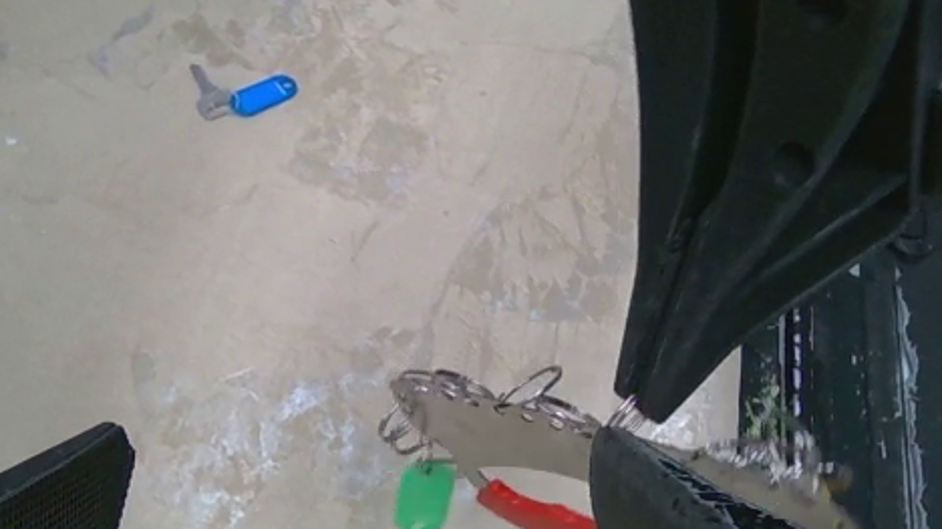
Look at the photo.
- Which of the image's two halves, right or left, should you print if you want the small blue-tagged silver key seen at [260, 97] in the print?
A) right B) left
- B
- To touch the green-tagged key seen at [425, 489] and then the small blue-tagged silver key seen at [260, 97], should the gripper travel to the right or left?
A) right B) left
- B
